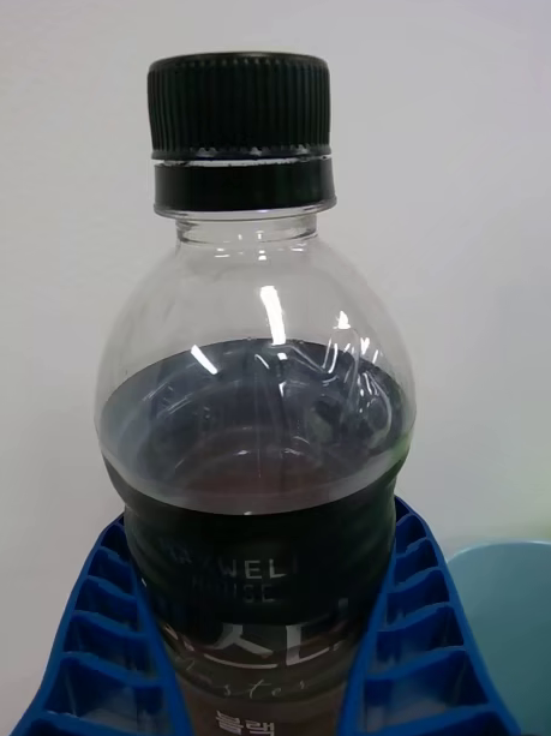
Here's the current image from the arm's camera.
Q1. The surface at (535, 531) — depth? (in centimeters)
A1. Approximately 34.8 centimeters.

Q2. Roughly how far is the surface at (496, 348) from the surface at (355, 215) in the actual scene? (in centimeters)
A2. It's about 12.8 centimeters.

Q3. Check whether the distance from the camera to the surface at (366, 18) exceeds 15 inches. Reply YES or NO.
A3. NO

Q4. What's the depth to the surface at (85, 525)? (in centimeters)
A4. It's 23.4 centimeters away.

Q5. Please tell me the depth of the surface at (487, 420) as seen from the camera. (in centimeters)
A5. 30.8 centimeters or so.

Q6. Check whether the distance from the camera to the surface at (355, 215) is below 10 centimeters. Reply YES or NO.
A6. NO

